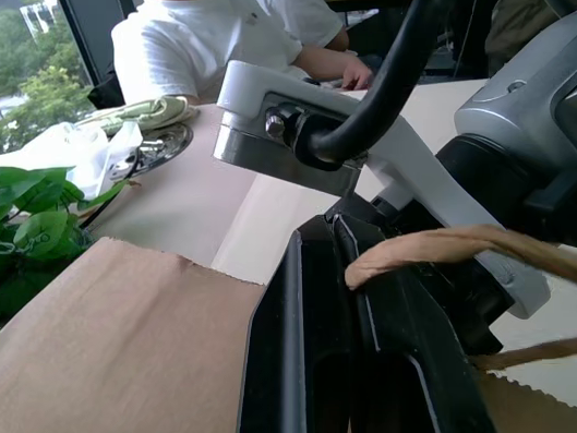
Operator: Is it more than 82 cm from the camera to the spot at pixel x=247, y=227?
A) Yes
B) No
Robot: B
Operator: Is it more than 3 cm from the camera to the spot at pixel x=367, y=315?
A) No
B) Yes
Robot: B
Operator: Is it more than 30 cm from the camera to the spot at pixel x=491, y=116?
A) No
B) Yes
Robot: A
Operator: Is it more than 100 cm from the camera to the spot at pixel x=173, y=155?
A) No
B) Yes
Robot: A
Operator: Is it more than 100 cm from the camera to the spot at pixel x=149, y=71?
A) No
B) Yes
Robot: A
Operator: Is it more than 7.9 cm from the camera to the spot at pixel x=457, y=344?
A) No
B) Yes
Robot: A
